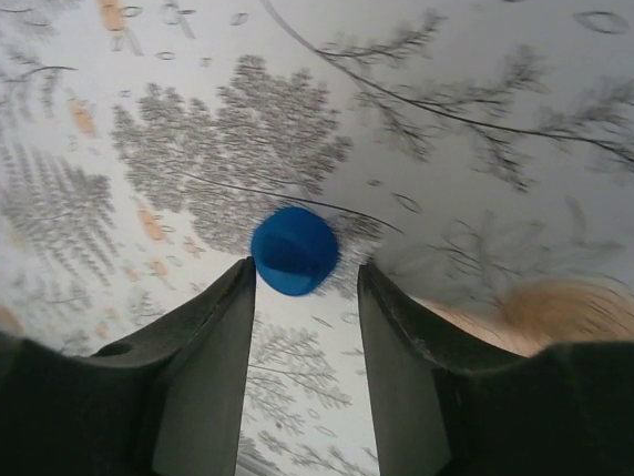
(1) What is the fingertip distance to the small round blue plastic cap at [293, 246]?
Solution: 1.2 cm
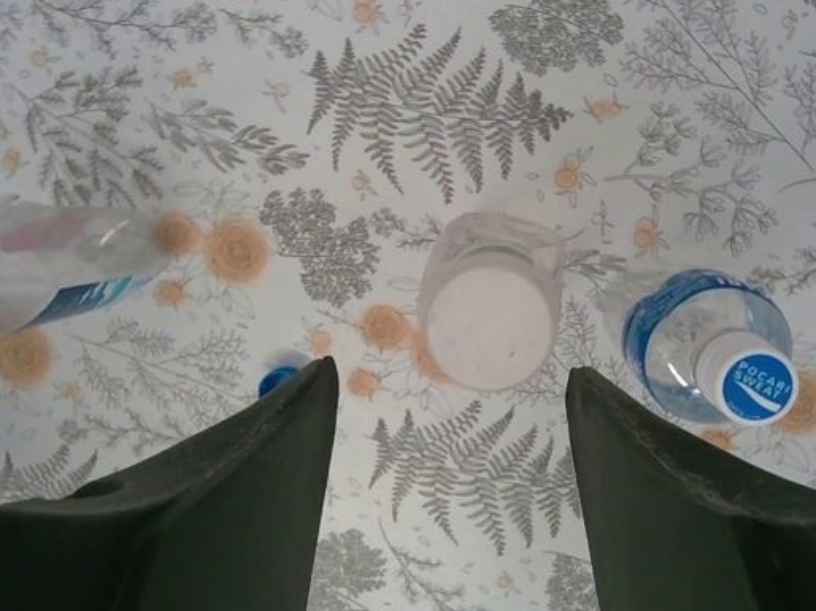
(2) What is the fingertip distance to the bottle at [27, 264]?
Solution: 24.1 cm
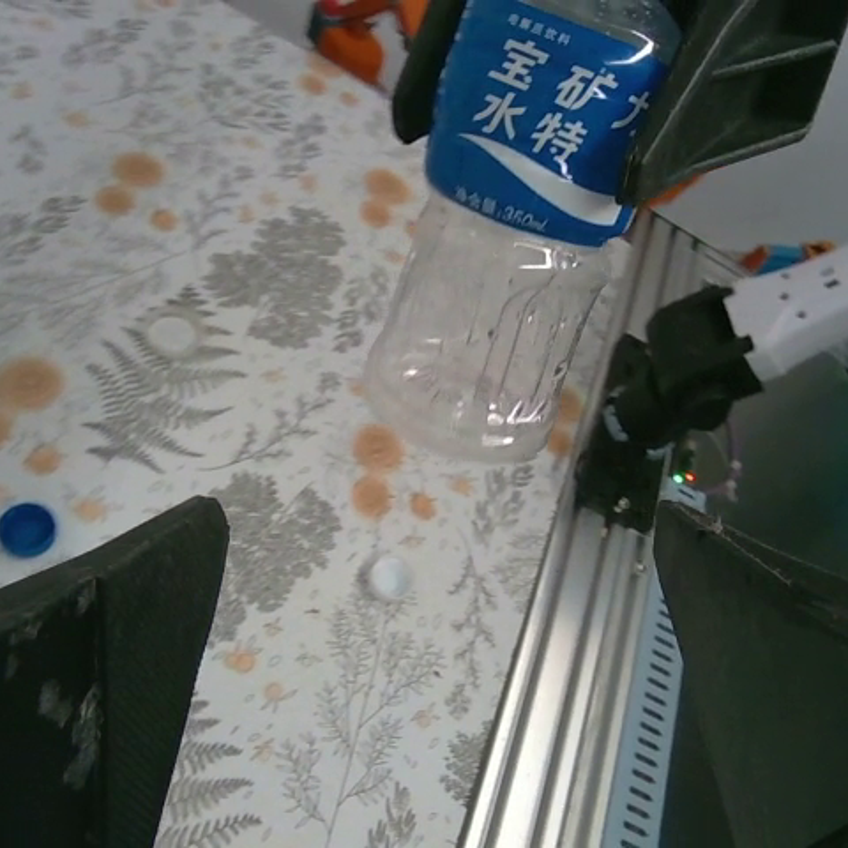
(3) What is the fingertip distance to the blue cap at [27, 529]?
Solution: 34.7 cm
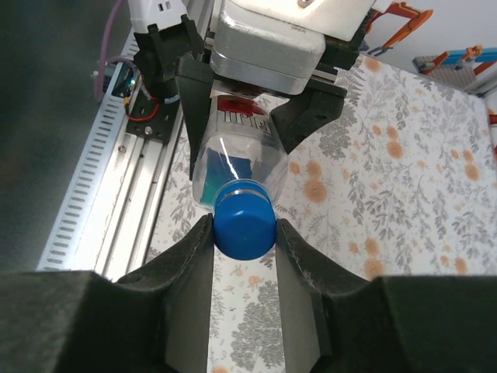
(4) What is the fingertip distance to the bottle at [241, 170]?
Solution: 3.8 cm
